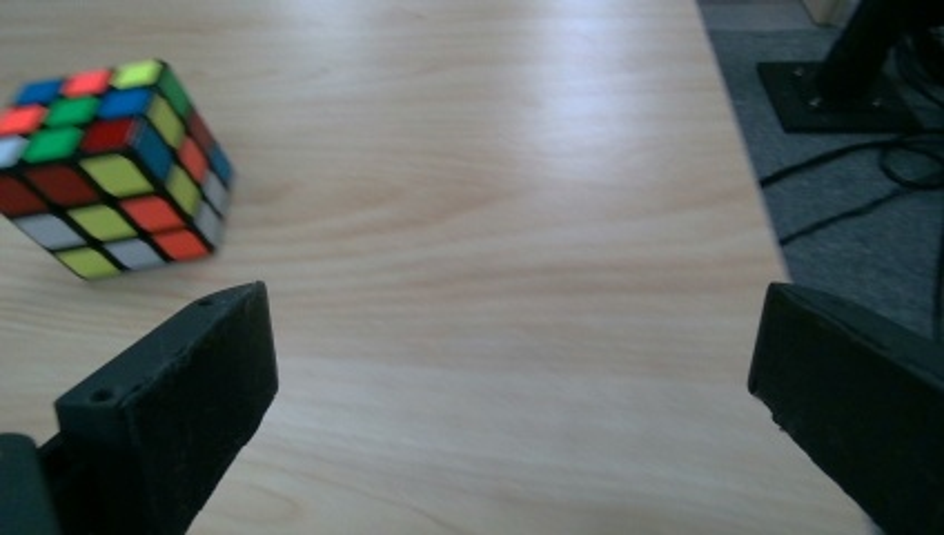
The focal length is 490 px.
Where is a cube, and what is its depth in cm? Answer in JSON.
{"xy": [105, 168], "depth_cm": 16.1}
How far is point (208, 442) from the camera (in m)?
0.071
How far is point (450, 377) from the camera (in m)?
0.156
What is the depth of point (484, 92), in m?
0.253
